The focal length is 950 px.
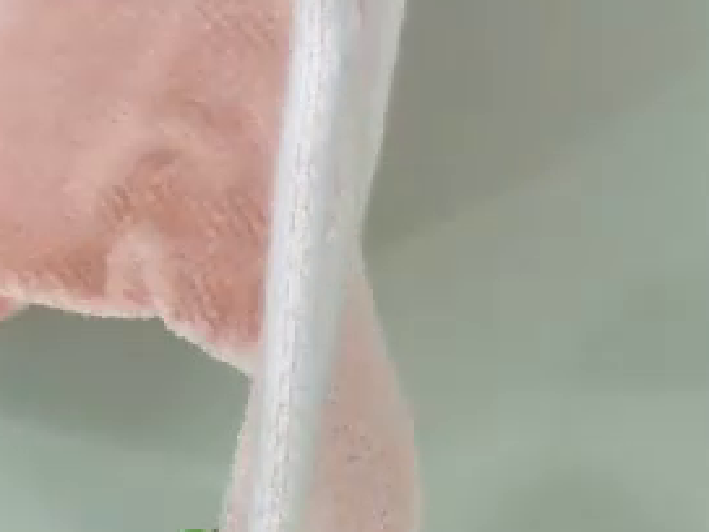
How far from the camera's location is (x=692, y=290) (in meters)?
0.478

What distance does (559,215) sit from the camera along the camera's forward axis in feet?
1.589

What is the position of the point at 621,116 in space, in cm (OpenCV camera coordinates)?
(13.8, -7.8, 47.1)

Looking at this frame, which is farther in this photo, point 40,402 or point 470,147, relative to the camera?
point 40,402

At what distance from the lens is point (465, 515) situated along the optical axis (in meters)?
0.517

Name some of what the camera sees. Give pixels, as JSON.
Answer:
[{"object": "towel", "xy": [288, 217]}]

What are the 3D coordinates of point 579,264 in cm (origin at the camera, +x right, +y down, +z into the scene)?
(11.8, -0.2, 48.7)

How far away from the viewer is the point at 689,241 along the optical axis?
47.5cm

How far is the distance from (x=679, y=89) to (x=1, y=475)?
464 millimetres

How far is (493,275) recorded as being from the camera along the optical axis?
1.623 ft

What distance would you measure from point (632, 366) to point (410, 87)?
0.614 ft

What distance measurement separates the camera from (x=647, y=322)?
485mm

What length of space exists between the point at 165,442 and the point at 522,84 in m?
0.286

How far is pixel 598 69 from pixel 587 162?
49mm

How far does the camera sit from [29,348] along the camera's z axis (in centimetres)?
54.8

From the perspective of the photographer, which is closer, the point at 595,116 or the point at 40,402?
the point at 595,116

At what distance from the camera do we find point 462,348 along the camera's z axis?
0.504m
